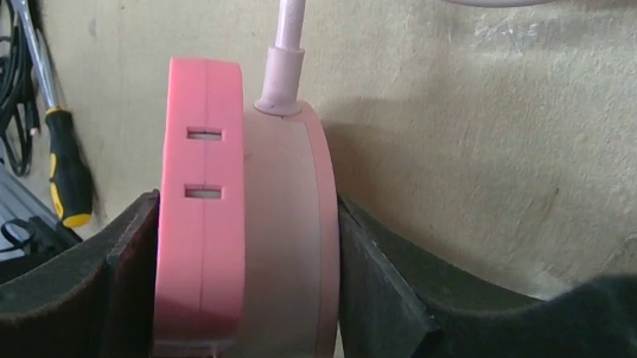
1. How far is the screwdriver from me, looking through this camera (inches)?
15.3
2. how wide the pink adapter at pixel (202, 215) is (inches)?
0.6
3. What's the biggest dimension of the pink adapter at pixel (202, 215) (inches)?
2.5
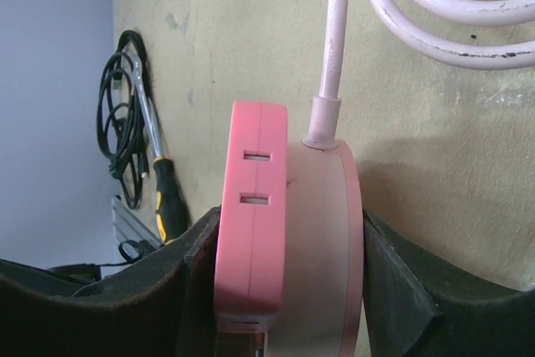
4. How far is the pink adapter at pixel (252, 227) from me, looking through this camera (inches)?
3.8
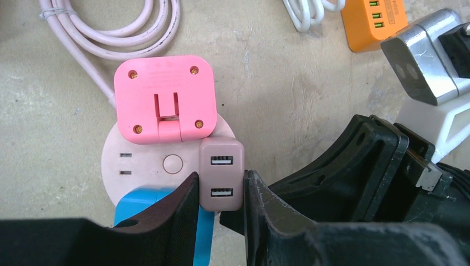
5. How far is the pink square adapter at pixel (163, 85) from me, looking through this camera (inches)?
6.2
